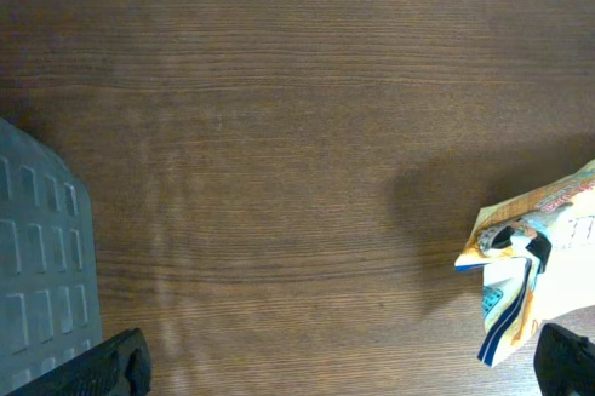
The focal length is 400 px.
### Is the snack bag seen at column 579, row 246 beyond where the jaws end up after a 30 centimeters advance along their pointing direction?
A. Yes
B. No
B.

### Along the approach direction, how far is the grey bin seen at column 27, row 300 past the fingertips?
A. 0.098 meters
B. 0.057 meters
A.

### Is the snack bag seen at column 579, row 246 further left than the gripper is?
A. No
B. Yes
A.

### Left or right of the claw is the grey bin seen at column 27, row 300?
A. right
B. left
B.

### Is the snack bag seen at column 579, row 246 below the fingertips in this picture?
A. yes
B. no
B.

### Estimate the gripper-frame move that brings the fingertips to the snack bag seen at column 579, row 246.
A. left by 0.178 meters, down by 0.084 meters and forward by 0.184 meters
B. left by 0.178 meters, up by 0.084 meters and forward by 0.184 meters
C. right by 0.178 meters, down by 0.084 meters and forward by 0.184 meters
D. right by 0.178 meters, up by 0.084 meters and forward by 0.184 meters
C.

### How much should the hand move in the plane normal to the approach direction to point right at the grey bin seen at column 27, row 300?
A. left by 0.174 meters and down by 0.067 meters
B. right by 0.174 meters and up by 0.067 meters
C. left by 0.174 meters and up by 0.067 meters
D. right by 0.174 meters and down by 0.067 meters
A.

